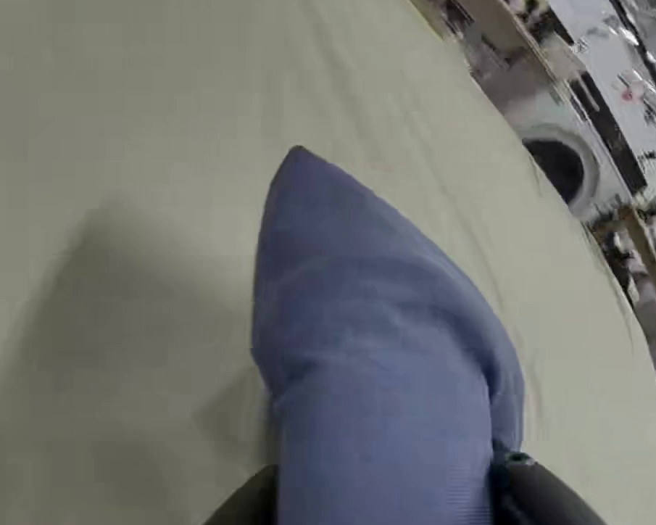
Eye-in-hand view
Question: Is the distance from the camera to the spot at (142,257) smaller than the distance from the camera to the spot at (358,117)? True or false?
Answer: true

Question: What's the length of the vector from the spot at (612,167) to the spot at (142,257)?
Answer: approx 160.3 cm

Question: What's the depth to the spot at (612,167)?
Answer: Roughly 125.1 cm from the viewpoint.

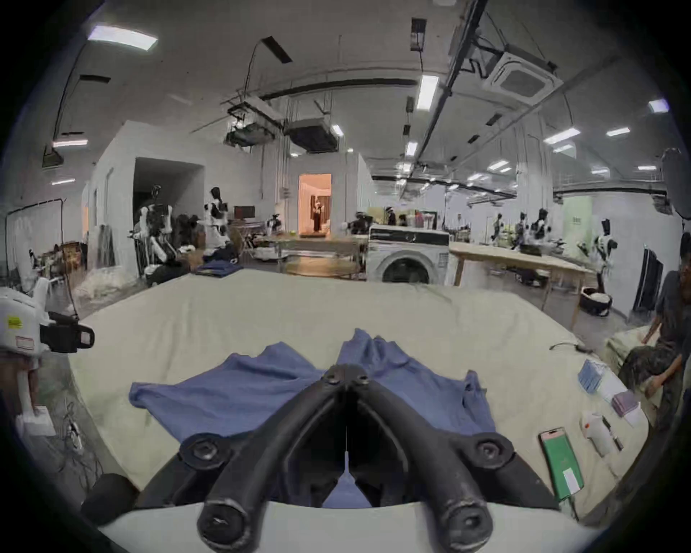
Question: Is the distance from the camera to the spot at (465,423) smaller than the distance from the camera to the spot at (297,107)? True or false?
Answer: true

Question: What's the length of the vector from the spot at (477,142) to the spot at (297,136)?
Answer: approx 717.4 cm

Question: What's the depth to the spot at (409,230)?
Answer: Roughly 136.7 cm from the viewpoint.

